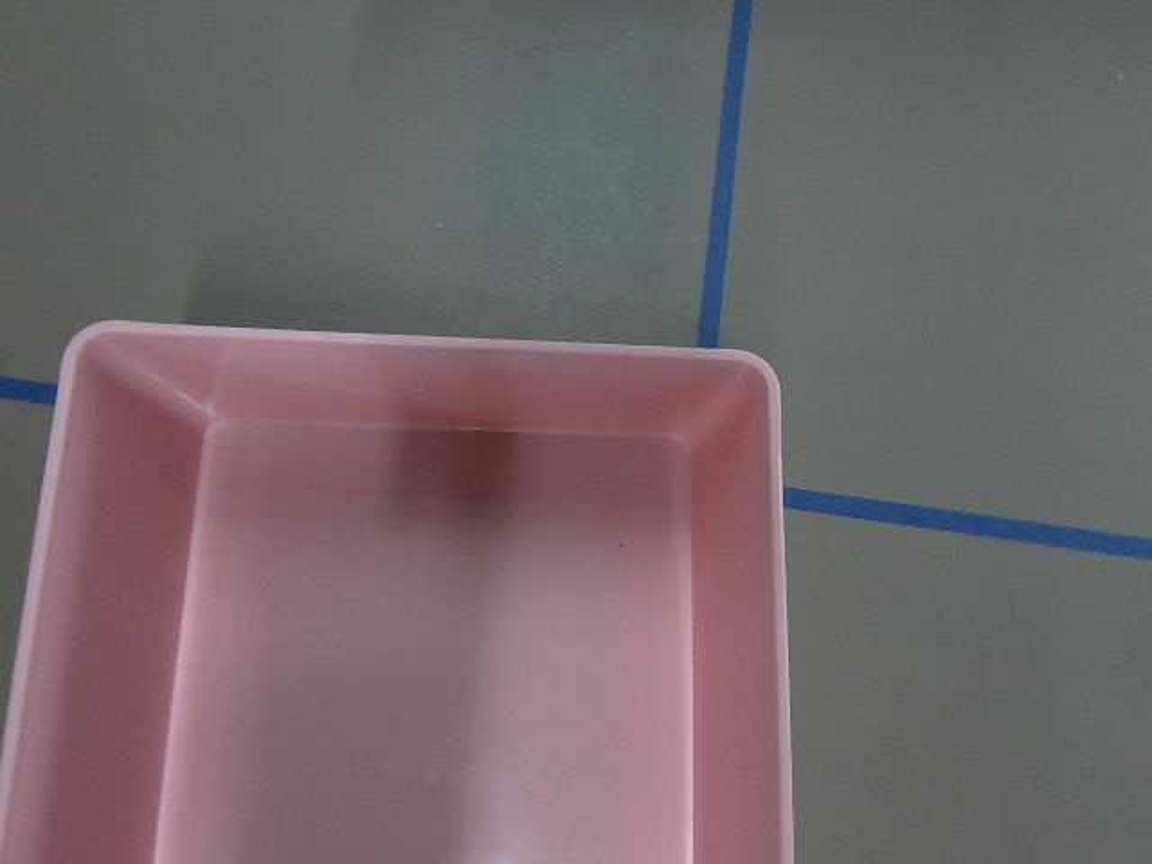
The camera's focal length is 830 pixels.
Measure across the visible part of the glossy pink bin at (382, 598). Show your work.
True span ≈ 24.7 cm
Opposite edges: (27, 594), (783, 594)
Span in the image = 783 - 27 = 756 px
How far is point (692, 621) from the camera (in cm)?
37.5
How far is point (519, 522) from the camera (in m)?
0.378
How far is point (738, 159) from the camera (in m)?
0.427
